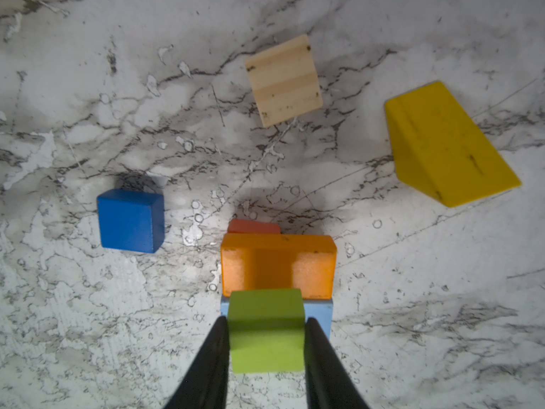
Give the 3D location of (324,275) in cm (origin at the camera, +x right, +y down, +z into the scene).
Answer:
(2.6, 3.3, 12.2)

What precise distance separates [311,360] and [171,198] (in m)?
0.107

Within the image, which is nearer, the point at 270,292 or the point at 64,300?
the point at 270,292

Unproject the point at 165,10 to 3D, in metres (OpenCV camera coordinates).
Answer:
(-0.051, -0.086, 0.109)

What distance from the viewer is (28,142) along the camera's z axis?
0.424 feet

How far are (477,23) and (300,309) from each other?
0.479 ft

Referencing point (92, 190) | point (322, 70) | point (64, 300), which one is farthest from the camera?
point (64, 300)

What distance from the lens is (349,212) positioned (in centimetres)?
14.2

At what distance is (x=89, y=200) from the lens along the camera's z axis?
14.0 centimetres

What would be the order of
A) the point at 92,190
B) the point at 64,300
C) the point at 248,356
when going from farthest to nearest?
the point at 64,300 → the point at 92,190 → the point at 248,356

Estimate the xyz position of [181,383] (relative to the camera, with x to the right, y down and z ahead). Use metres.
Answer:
(-0.024, 0.044, 0.064)

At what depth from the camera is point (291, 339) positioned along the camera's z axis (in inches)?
3.57

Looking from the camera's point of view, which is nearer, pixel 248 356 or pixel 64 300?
pixel 248 356

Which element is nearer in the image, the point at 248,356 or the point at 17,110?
the point at 248,356

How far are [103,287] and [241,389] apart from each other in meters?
0.127

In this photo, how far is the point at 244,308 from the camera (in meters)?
0.094

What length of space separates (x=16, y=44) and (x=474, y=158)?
0.221 m

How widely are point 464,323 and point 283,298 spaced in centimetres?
15.3

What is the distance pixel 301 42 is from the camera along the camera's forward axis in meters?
0.101

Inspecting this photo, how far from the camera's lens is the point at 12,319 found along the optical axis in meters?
0.171

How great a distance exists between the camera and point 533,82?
0.119 metres

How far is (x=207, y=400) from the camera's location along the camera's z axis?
6.3 cm
